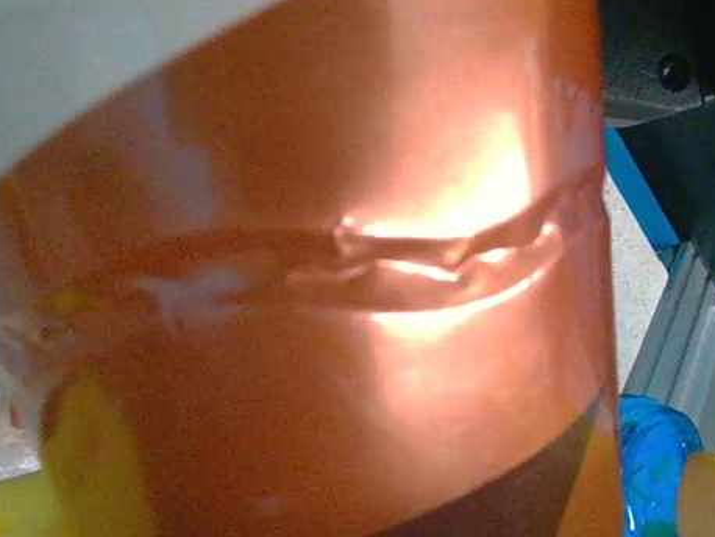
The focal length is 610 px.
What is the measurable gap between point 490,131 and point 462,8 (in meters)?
0.010

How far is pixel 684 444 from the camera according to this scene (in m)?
0.275

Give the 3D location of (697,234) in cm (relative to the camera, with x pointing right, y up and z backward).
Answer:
(33.6, 3.3, -57.2)

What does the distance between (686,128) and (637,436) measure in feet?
1.208

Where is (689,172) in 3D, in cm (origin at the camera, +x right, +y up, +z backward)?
(31.2, 9.0, -54.3)

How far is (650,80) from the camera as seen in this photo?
9.7cm

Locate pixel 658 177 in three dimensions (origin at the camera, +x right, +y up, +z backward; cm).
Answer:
(29.1, 8.9, -56.4)

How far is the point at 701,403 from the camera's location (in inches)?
20.12

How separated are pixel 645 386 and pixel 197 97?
49.9cm

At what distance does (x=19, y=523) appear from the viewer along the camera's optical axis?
0.237 feet

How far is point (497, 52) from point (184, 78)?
0.087 ft

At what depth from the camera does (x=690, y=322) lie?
0.538 m

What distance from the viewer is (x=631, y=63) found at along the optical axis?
0.095m

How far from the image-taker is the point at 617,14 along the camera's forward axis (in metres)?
0.093

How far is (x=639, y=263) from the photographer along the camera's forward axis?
51.5 cm

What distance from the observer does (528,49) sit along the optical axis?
50 millimetres

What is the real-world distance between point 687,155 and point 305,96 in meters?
0.581
